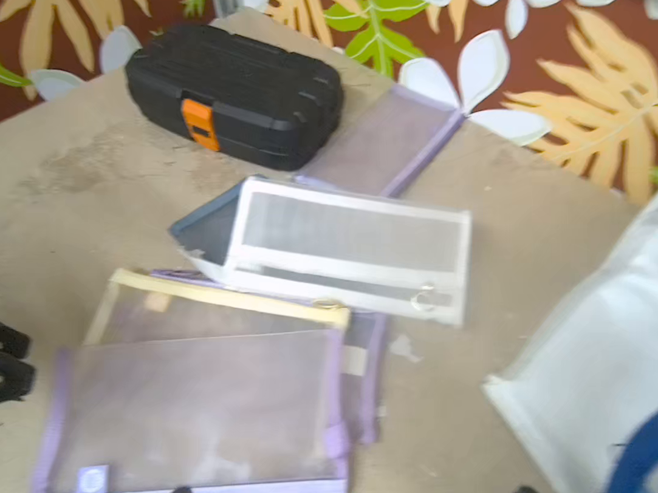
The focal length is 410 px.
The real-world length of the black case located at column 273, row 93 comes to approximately 24.9 cm.
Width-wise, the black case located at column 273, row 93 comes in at 14.3 cm.
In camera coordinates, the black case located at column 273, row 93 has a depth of 45.4 cm.
